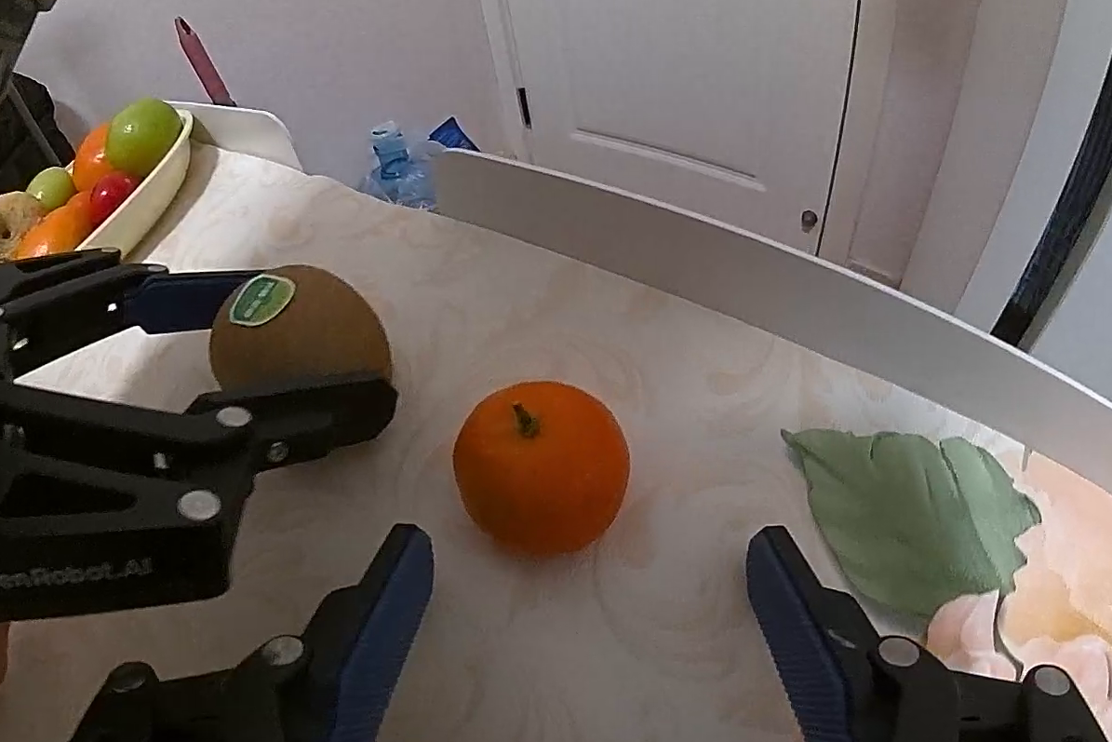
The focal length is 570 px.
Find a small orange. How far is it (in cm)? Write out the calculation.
Location: (539, 454)
Opposite edges: (454, 469), (629, 469)
Size in pixels = 629 − 454 = 175 px
Physical size ≈ 3.7 cm
Depth = focal length × physical size / size in pixels = 570 × 3.7 / 175 = 12.1 cm
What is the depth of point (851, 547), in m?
0.118
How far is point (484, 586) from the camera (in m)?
0.123
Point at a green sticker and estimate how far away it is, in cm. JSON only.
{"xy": [265, 295], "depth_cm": 13.7}
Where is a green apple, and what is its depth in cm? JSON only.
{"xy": [141, 135], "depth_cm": 23.0}
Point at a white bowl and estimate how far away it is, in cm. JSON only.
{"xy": [156, 190], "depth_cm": 23.0}
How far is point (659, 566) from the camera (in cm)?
12.2
